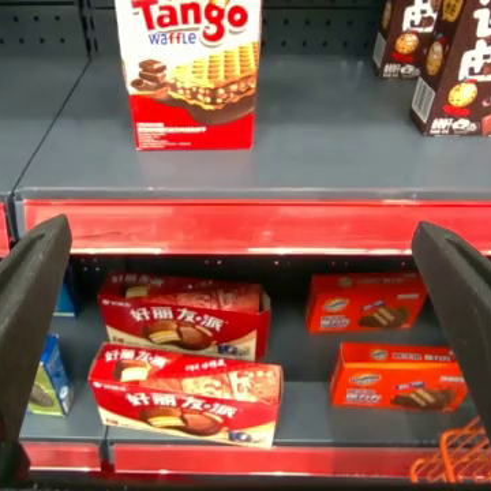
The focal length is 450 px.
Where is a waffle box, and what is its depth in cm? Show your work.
Location: (188, 68)
Edges: (124, 75), (258, 75)
Size in the image = 258 − 124 = 134 px
Physical size ≈ 9.8 cm
Distance from the camera = focal length × physical size / size in the image = 450 × 9.8 / 134 = 32.9 cm
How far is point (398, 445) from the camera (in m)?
0.584
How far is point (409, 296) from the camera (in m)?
0.673
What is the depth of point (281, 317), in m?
0.748
